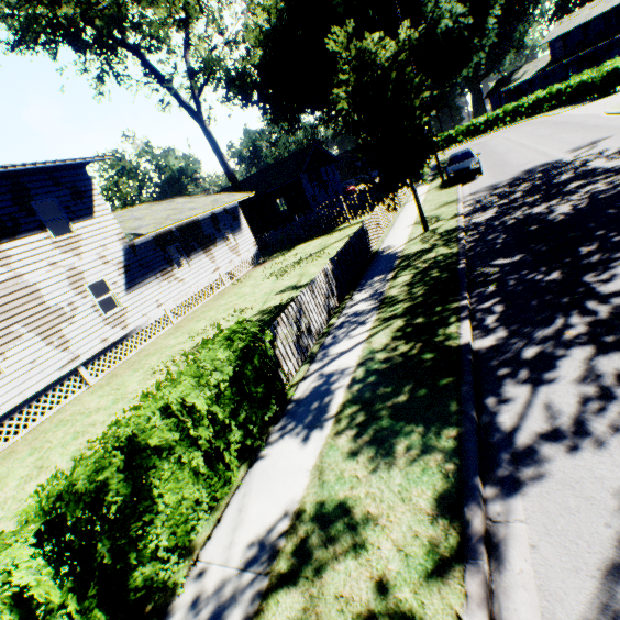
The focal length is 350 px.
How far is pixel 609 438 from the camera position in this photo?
3775 millimetres

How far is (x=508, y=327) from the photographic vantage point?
631cm

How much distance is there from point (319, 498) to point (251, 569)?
107 cm

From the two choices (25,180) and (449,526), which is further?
(25,180)

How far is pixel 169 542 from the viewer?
4111 mm

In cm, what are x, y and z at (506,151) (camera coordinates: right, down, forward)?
(1450, -1173, 2650)

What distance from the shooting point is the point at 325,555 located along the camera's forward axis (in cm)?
368

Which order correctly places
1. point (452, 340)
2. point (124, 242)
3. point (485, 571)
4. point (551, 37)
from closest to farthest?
point (485, 571) < point (452, 340) < point (124, 242) < point (551, 37)

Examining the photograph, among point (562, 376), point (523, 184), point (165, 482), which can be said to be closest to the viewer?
point (165, 482)

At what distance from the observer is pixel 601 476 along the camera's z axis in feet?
11.3

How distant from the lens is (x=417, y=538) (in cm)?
348

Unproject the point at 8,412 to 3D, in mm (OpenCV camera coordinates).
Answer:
(-9900, 3378, 11278)

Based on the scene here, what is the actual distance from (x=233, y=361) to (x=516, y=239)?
861 centimetres

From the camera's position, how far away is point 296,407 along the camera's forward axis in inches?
254

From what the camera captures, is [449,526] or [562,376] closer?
[449,526]

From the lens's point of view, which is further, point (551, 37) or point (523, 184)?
point (551, 37)

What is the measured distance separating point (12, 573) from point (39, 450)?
877 cm

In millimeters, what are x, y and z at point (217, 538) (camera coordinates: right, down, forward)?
(-1190, 2923, 4440)

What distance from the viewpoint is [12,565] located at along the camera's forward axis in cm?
293

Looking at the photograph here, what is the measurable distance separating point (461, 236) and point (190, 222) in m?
15.0

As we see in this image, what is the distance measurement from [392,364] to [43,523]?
537 centimetres

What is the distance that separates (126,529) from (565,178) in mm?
16739

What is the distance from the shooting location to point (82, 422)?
411 inches
